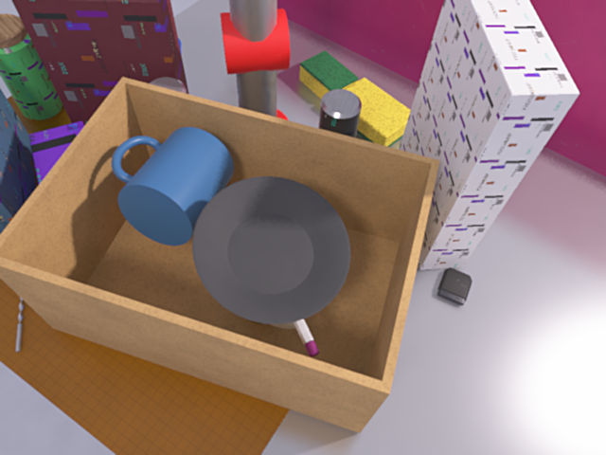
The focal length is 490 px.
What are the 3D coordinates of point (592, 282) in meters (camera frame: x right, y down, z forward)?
(0.386, 0.074, 0.656)

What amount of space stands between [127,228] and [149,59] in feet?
0.736

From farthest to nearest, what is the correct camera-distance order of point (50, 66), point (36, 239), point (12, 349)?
point (50, 66), point (12, 349), point (36, 239)

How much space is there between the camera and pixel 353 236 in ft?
2.208

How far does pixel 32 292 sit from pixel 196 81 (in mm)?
476

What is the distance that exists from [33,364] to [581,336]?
0.660 metres

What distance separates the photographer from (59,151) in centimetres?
63.3

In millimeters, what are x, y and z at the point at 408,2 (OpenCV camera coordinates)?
(177, -376, 822)

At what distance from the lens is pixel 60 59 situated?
633 millimetres

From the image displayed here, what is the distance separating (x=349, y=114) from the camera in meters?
0.620

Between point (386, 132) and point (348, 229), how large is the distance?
0.562 feet

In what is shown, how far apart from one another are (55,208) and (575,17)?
0.714 m

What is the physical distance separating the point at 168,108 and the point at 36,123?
30.5 centimetres

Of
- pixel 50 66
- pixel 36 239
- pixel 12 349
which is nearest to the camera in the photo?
pixel 36 239

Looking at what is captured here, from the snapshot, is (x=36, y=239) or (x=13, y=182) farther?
(x=13, y=182)

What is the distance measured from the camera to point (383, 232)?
0.662m

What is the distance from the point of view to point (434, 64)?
570mm

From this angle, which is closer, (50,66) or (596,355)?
(596,355)

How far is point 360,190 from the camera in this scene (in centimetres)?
60.4

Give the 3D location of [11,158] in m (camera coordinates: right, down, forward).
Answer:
(-0.370, -0.087, 0.624)

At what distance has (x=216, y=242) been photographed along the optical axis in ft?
1.617

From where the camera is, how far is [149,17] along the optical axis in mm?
585
